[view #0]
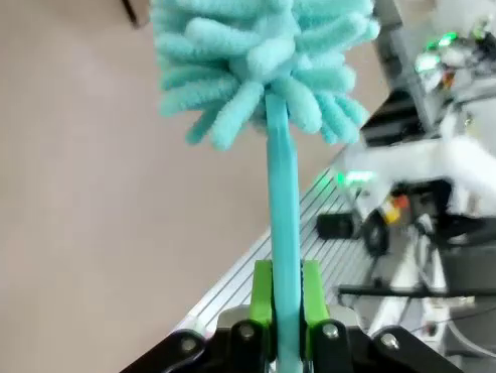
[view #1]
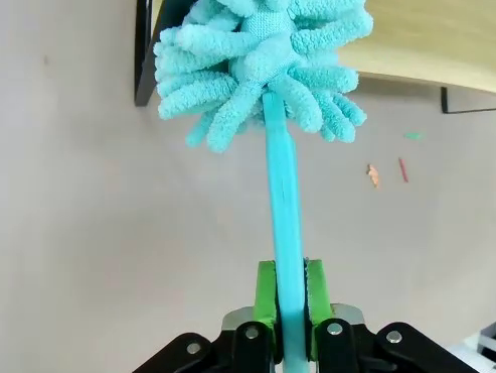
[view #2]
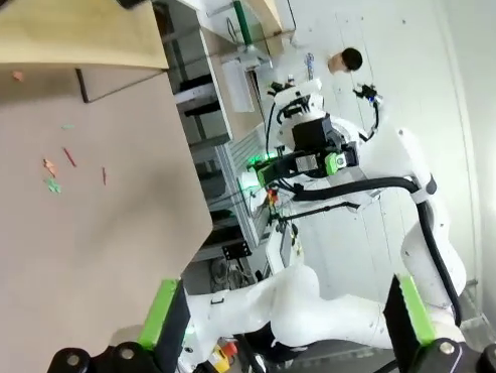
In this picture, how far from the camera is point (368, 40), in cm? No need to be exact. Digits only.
305
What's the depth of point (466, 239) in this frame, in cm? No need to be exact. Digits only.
338
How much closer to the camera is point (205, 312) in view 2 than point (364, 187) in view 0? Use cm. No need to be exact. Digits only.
20
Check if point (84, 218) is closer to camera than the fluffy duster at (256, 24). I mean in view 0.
no
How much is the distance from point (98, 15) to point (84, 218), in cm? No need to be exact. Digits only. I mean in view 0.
26
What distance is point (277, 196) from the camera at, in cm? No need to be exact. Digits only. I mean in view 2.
244
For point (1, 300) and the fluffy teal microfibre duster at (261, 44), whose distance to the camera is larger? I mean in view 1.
point (1, 300)
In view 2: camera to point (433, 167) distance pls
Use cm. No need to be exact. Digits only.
325
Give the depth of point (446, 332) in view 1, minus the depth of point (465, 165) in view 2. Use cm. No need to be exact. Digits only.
-267
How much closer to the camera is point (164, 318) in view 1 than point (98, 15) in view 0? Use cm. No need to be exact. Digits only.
7
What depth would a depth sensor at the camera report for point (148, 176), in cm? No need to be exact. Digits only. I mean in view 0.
47
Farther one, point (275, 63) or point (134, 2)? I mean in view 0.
point (134, 2)
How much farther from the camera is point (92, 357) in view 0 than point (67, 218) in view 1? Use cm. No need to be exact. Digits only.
6
